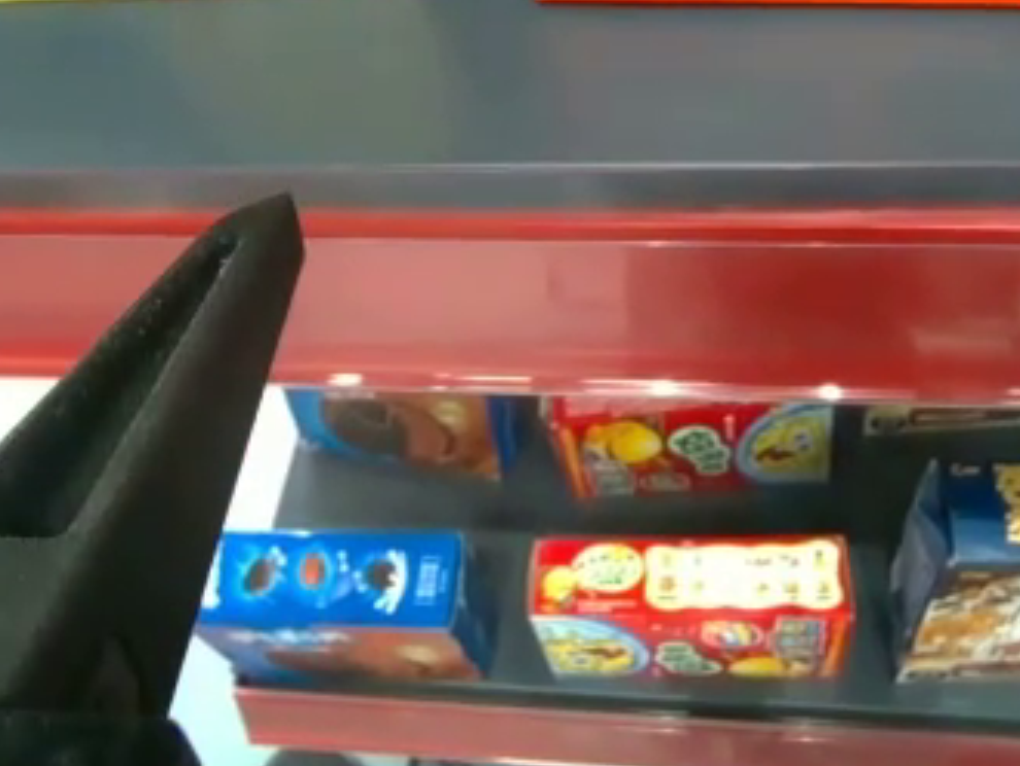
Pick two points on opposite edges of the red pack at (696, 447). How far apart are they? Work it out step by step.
Real size ≈ 14.7 cm
Edge pixels: (557, 447), (829, 447)
Size in the image = 829 − 557 = 272 px
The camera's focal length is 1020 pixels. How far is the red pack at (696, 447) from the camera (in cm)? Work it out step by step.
Distance from the camera = focal length × real size / size in the image = 1020 × 14.7 / 272 = 55.1 cm
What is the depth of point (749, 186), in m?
0.201
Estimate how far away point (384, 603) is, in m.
0.465
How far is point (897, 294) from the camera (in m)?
0.197
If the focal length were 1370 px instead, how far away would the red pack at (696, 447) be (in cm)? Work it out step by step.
Distance from the camera = focal length × real size / size in the image = 1370 × 14.7 / 272 = 74.0 cm
